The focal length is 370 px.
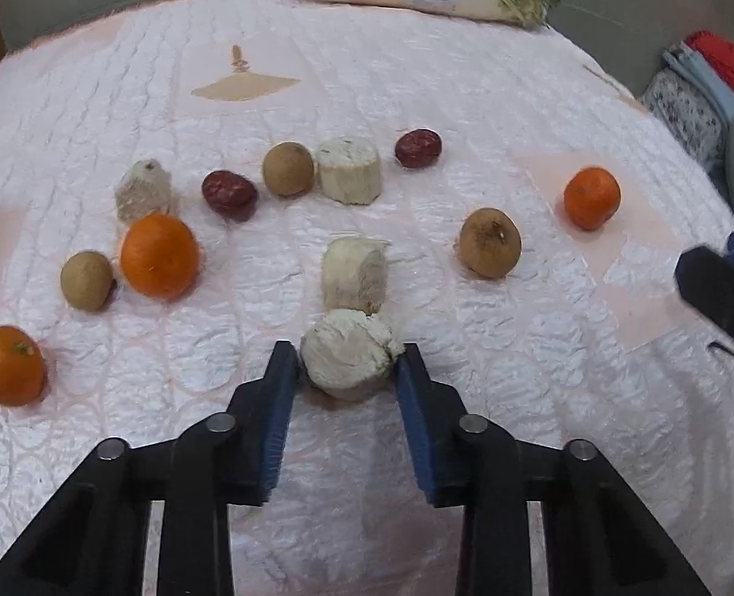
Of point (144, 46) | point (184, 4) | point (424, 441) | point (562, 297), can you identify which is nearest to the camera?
point (424, 441)

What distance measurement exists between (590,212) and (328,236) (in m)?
0.135

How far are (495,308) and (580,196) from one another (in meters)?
0.081

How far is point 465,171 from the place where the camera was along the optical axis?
190mm

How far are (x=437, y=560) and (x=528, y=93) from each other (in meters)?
0.316

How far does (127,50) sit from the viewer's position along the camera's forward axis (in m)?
0.249

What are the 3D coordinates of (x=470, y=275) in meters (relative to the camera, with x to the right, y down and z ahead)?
(0.044, -0.009, 0.155)

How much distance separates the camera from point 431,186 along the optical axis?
18.1 centimetres

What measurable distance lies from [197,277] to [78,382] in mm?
68

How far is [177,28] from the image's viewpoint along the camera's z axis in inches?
10.90

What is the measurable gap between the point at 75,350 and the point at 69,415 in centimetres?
2.8

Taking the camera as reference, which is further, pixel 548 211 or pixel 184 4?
pixel 184 4

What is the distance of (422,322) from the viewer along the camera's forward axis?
5.59 inches

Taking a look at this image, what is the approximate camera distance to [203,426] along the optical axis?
7.6cm

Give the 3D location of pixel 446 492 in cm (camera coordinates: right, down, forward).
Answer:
(1.7, 4.1, 6.9)

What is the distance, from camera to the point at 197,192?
0.536ft

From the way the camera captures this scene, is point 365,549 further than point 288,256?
No

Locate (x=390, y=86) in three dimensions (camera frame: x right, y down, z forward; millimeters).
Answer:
(18, -148, 231)

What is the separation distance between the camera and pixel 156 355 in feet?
0.401

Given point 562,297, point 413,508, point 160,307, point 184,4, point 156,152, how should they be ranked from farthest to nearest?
point 184,4
point 156,152
point 562,297
point 160,307
point 413,508

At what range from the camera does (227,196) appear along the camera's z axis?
5.77 inches

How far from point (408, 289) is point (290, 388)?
0.214ft

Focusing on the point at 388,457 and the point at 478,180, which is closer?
the point at 388,457
